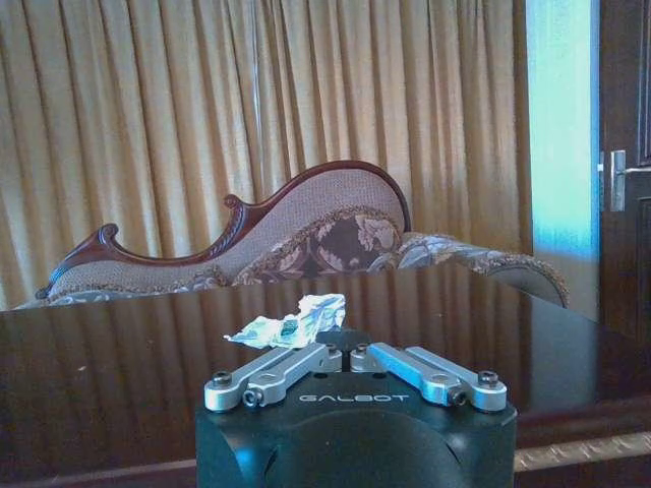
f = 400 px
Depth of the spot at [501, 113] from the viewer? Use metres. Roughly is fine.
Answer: approx. 2.43 m
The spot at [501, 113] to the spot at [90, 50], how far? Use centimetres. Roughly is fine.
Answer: approx. 240 cm
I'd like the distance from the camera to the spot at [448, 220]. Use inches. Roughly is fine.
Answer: approx. 99 in
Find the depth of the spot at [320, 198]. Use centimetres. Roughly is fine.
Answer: approx. 179 cm
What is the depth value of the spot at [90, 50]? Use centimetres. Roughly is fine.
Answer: approx. 215 cm
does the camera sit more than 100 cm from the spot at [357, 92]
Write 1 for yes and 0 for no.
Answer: 1
